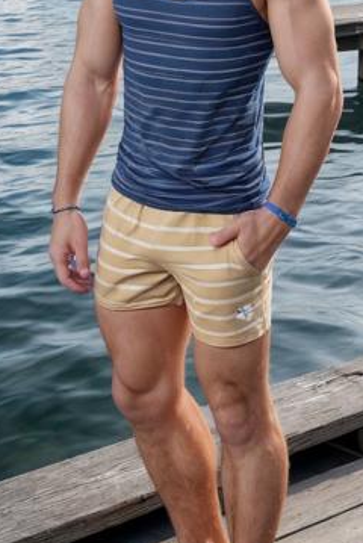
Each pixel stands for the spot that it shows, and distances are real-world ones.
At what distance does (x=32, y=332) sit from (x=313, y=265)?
273 cm

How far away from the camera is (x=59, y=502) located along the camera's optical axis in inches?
138

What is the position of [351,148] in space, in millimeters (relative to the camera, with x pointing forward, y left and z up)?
(13466, -2324, 1671)

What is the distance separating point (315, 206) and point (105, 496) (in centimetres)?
766

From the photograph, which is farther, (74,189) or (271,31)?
(74,189)

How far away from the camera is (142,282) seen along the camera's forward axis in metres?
2.95

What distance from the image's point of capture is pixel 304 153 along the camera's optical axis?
2.66 metres

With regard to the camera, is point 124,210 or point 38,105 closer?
point 124,210

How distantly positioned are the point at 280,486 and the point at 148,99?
1223 millimetres

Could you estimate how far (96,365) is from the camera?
7.46m

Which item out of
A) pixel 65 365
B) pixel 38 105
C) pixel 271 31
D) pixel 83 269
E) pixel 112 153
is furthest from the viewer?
pixel 38 105

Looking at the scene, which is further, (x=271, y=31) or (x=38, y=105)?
(x=38, y=105)

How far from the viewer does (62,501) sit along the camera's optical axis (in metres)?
3.52

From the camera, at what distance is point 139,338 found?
3015 mm

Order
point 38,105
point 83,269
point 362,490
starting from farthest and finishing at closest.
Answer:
point 38,105, point 362,490, point 83,269

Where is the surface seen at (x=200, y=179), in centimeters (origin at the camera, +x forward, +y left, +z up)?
(279, -5, 26)

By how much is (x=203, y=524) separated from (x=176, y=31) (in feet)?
5.24

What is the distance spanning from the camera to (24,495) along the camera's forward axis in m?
3.54

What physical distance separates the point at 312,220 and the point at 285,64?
7.84 m

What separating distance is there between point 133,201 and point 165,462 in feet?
2.81

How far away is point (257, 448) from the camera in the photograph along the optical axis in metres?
2.99

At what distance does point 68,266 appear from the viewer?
10.4ft

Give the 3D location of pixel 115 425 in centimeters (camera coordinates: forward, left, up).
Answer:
(672, 44, -102)
